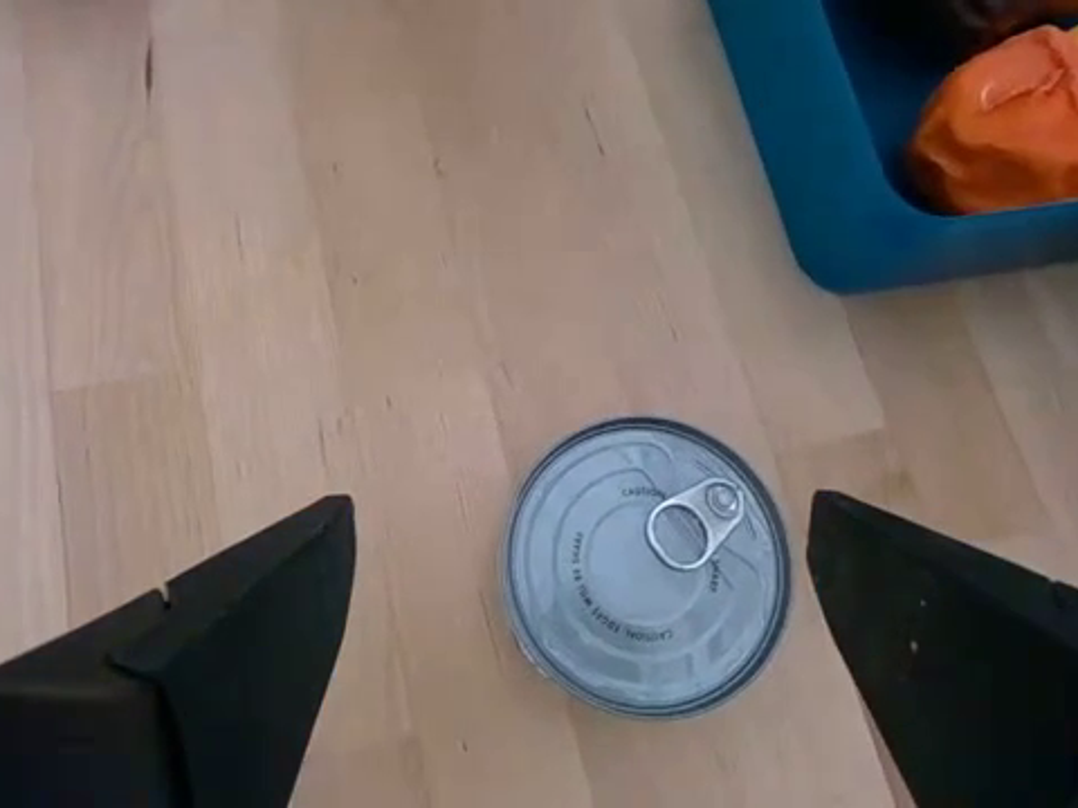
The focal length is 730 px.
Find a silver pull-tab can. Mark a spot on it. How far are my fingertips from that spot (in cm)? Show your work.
Where the fingertips would meet: at (589, 527), depth ≈ 10.9 cm
Silver pull-tab can: at (650, 559), depth ≈ 21.2 cm
Ahead = object depth - fingertip depth = 21.2 - 10.9 = 10.3 cm
Right of the fingertips ≈ 2.8 cm
Down from the fingertips ≈ 2.7 cm
Total distance = √(ahead² + right² + down²) = √(10.3² + 2.8² + 2.7²) = 11.0 cm
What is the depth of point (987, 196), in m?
0.255
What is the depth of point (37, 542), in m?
0.224
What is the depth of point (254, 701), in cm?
7.5
